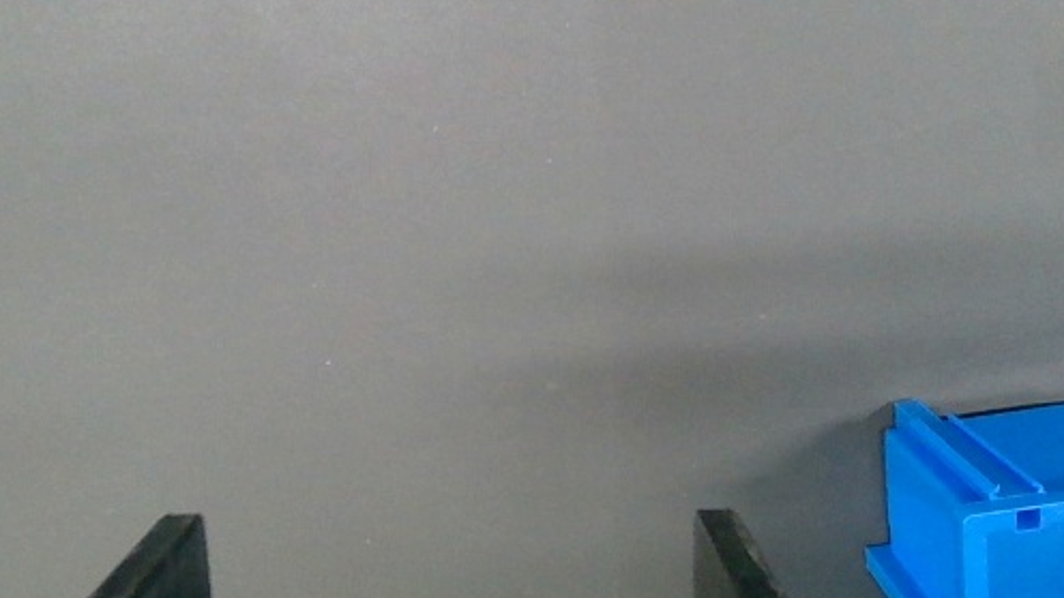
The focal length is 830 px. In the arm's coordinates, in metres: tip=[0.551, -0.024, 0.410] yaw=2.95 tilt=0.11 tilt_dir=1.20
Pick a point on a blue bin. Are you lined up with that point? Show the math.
Blue bin: at (1037, 517)
Where the gripper would land: (502, 228)
Error right in the image ≈ 0.295 m
Error up in the image ≈ -0.144 m
Image right, in the arm's axes = (cos(yaw), sin(yaw)) = (cos(2.95), sin(2.95)) = (-0.982, 0.190)
Image up, in the arm's axes = (-sin(yaw), cos(yaw)) = (-0.190, -0.982)
Move = error right * image right + error up * image up = 0.295 * (-0.982, 0.190) + (-0.144) * (-0.190, -0.982) = (-0.262, 0.197) m
Target = tip + move = (0.551, -0.024) + (-0.262, 0.197) = (0.289, 0.173) m
Length of the move = sqrt((-0.262)^2 + 0.197^2) = 0.328 m
Lined up (within 0.02 m)? 0.328 >= 0.02, so no
